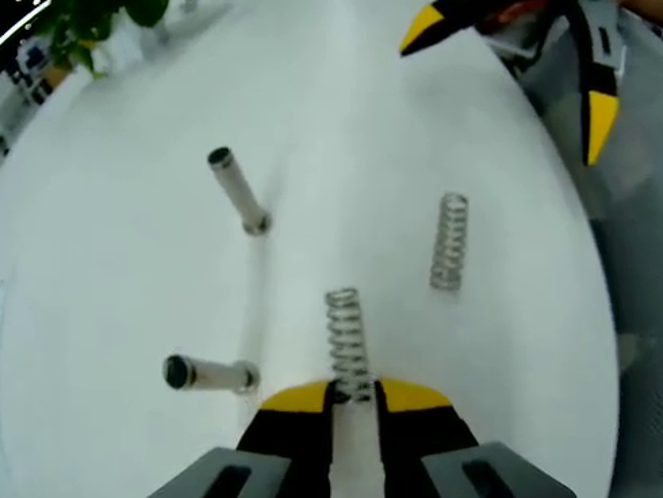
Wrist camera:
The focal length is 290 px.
Compute the depth of point (474, 313) in camera coordinates.
[a] 8.9 centimeters
[b] 12.8 centimeters
[b]
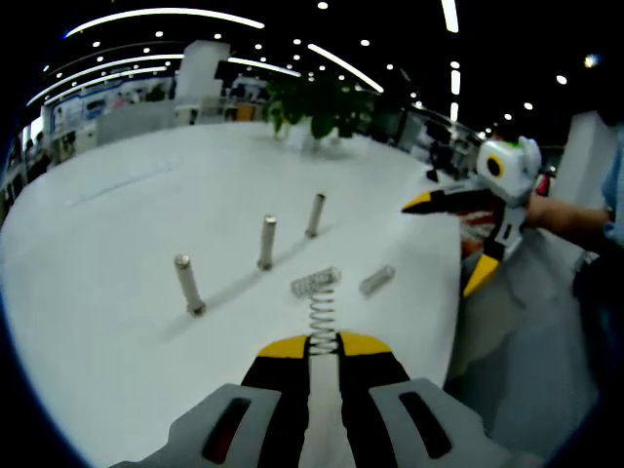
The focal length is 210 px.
Compute the depth of point (326, 370) in camera coordinates.
[a] 13.6 centimeters
[b] 27.3 centimeters
[a]
